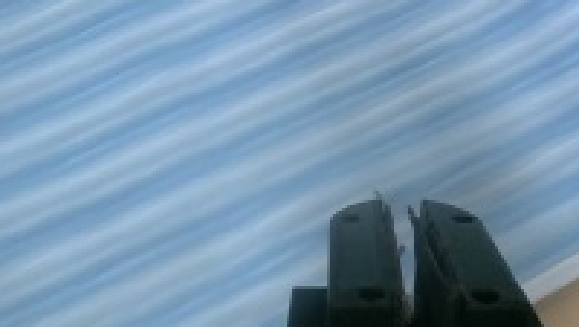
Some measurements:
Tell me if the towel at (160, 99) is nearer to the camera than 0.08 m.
no
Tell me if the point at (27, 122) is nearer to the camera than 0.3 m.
yes
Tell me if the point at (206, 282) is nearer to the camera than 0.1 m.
no
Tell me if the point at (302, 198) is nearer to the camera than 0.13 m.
no
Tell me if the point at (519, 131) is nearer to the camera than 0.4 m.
yes
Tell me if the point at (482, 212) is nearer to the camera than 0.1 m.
no
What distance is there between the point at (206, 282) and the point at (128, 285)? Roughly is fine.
0.02 m
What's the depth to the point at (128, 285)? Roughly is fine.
0.19 m
